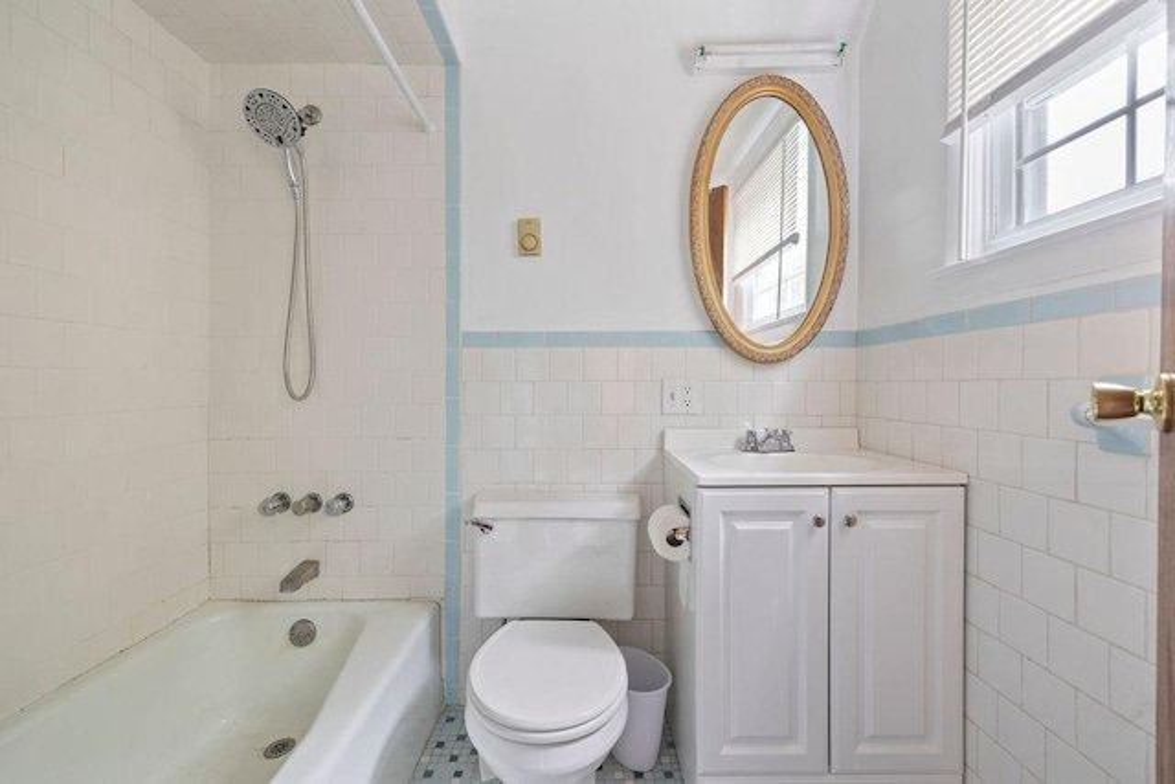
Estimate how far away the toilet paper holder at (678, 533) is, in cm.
128.2
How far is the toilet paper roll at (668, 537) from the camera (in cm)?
132.8
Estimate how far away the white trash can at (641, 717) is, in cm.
140.4
